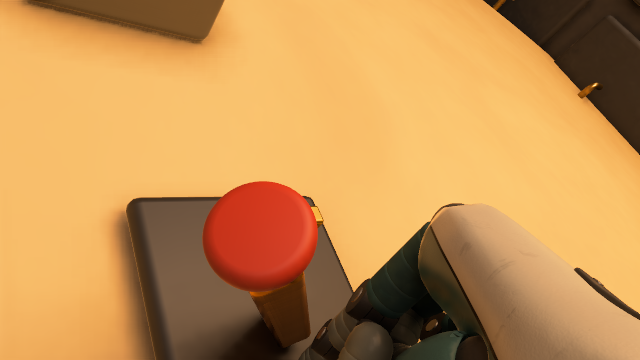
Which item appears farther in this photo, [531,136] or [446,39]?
[446,39]

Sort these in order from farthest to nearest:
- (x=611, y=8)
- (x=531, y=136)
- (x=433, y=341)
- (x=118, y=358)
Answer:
(x=611, y=8) > (x=531, y=136) > (x=118, y=358) > (x=433, y=341)

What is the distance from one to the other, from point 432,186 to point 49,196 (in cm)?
29.3

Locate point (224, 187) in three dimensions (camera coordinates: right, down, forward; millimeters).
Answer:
(-55, 4, 250)

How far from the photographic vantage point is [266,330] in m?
0.192

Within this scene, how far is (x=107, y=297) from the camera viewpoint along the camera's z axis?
0.178 m

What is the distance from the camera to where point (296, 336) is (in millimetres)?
177

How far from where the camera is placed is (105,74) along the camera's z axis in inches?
9.98

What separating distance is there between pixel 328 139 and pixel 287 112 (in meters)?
0.038

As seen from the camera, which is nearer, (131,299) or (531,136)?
(131,299)

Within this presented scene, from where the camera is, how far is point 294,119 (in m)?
0.331

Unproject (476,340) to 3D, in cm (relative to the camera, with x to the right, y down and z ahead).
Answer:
(3.4, 3.5, 9.3)

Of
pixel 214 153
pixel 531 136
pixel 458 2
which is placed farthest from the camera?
pixel 458 2

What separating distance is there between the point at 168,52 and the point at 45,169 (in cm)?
13.2

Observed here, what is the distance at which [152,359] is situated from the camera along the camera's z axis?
0.173 metres

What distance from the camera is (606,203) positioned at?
63.9 cm

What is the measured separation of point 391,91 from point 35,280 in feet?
1.227

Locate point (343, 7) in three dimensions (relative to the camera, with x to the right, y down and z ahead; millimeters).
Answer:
(29, -216, 540)

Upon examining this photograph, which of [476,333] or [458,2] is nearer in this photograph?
[476,333]

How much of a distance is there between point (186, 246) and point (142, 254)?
1.9 cm

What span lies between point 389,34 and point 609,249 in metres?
0.385

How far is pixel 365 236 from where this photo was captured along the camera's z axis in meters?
0.292

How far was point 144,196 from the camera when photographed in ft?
0.713
